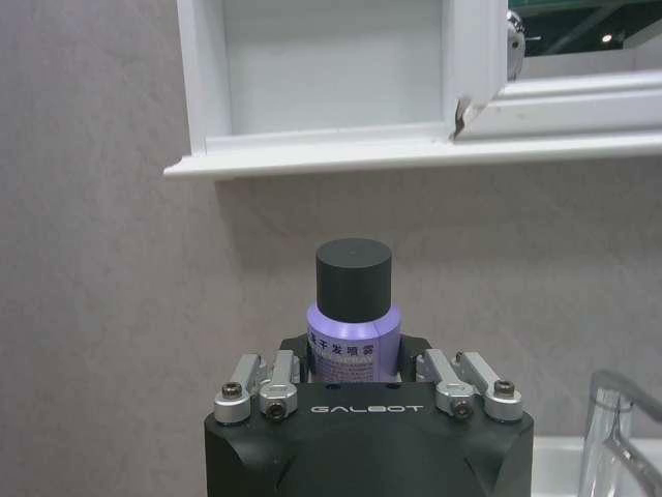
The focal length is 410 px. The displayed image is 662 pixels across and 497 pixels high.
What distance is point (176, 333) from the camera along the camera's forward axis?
58.2 cm

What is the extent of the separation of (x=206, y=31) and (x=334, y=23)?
15.3cm

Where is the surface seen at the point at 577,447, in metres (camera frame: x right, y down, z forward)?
(0.320, 0.255, 0.523)

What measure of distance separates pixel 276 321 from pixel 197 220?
0.580 feet

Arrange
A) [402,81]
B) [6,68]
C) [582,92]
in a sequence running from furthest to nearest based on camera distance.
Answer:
[6,68]
[402,81]
[582,92]

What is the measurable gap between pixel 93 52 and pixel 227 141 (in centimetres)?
27.0

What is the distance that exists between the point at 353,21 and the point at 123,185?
0.372m

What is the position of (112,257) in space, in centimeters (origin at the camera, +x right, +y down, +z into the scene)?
(-31.6, 0.7, 57.3)

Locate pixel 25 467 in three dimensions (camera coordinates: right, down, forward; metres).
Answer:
(-0.499, 0.348, 0.647)

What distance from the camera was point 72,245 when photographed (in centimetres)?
57.7

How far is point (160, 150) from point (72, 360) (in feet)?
1.145

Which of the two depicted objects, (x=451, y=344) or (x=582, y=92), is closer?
(x=582, y=92)

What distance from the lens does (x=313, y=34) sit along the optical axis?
0.495 m

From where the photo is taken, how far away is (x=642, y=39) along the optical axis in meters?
0.427

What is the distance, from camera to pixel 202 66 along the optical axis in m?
0.428

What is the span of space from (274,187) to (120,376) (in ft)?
1.217

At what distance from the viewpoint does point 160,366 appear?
1.946ft

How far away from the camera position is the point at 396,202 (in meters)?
0.519

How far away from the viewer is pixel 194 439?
608 mm

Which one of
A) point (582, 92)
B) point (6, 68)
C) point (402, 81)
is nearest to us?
point (582, 92)

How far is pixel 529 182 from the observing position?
0.498 m

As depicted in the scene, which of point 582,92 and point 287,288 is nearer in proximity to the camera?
point 582,92
